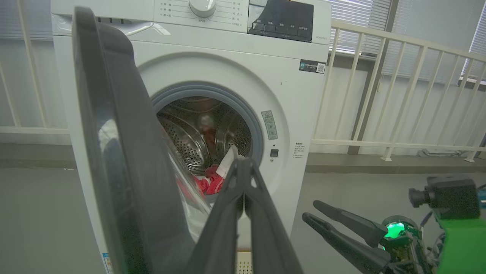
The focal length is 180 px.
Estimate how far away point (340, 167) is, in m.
1.513
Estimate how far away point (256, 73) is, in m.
0.420
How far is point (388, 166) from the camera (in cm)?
150.7
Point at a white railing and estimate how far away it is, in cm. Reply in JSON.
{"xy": [426, 45], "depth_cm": 122.0}
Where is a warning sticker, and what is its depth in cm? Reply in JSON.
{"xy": [267, 114], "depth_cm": 47.5}
